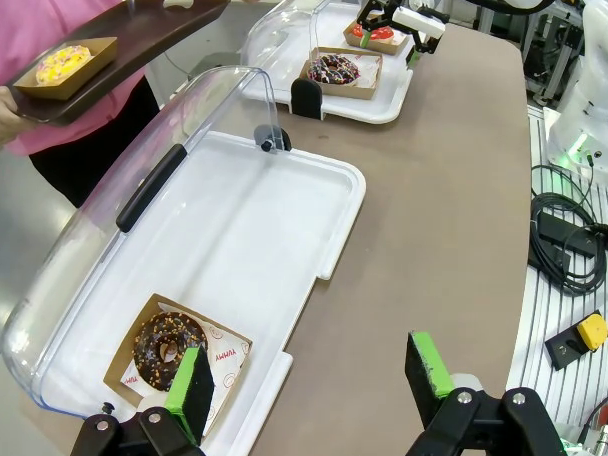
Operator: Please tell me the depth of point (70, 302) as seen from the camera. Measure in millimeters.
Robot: 240 millimeters.
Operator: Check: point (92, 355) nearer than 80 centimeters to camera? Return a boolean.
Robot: True
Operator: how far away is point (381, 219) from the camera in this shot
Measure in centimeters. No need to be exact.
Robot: 49 centimeters.
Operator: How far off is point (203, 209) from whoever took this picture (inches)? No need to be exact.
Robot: 20 inches.
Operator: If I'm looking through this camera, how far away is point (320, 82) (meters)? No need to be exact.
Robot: 0.61 meters.
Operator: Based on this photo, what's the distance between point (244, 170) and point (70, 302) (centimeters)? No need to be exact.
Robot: 35 centimeters.
